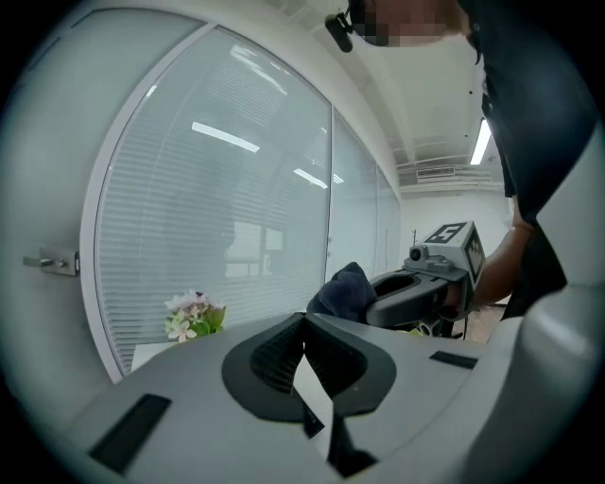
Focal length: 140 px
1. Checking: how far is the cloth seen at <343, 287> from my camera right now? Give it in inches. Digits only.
4.8
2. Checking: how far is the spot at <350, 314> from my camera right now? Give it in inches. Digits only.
4.8
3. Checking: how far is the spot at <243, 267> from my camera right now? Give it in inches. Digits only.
21.3
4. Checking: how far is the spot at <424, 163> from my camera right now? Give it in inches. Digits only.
90.9
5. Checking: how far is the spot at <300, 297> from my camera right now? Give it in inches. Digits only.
29.8
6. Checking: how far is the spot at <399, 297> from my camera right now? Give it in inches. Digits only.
4.7
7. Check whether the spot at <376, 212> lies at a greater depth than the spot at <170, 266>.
Yes
